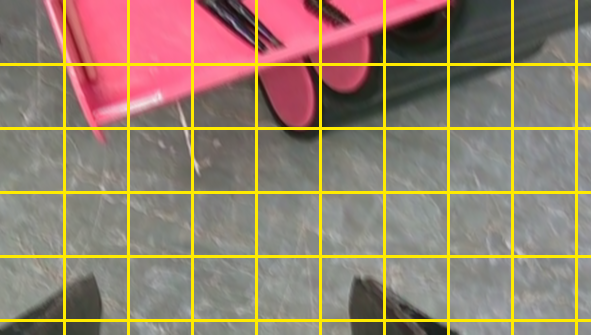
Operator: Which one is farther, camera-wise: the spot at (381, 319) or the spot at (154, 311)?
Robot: the spot at (154, 311)
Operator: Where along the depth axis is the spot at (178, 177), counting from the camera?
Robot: approximately 0.344 m
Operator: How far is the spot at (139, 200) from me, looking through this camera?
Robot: approximately 0.331 m
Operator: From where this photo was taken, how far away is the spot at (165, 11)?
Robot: approximately 0.249 m
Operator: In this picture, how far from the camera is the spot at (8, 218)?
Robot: approximately 0.298 m
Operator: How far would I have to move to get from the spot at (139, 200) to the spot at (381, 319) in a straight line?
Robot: approximately 0.237 m
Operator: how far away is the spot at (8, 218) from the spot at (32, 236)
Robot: approximately 0.016 m
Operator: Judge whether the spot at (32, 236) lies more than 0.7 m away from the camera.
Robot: no
